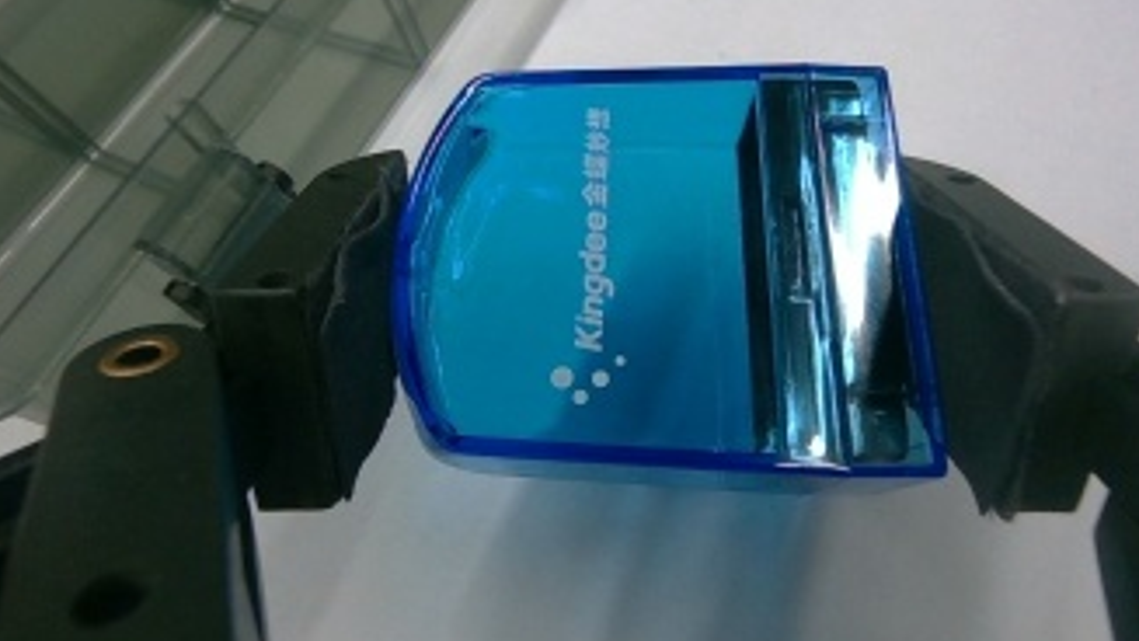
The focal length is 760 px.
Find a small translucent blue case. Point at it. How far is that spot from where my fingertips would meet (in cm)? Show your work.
Where the fingertips would meet: at (621, 207), depth ≈ 10.8 cm
Small translucent blue case: at (663, 318), depth ≈ 8.7 cm
Ahead = object depth - fingertip depth = 8.7 - 10.8 = -2.1 cm
Right of the fingertips ≈ 0.4 cm
Down from the fingertips ≈ 1.4 cm
Straight-line distance = √(ahead² + right² + down²) = √((-2.1)² + 0.4² + 1.4²) = 2.6 cm
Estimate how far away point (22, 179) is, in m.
0.161
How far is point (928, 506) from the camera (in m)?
0.115
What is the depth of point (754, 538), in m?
0.116
